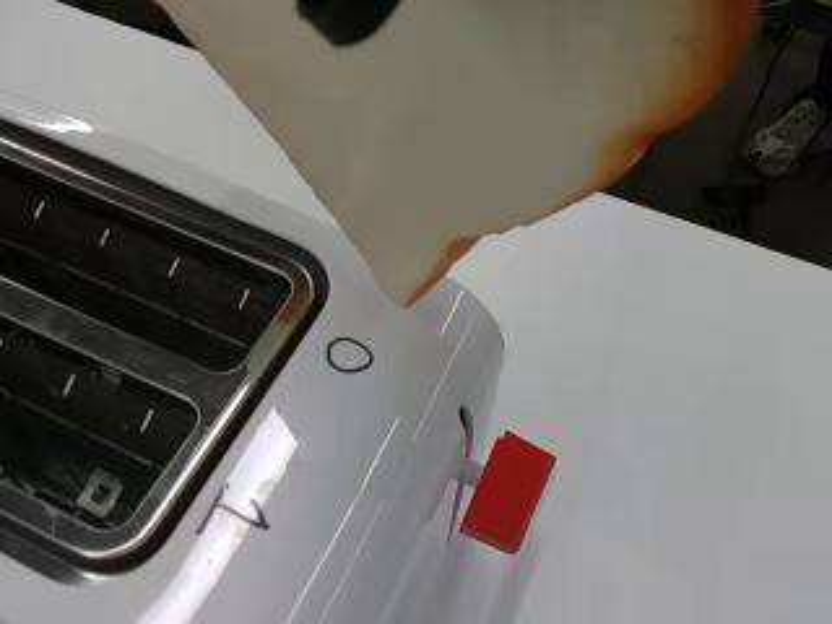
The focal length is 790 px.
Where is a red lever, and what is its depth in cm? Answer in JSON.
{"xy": [518, 469], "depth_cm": 24.6}
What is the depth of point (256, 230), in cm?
23.8
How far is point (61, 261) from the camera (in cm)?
27.1
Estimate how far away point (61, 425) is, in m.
0.244
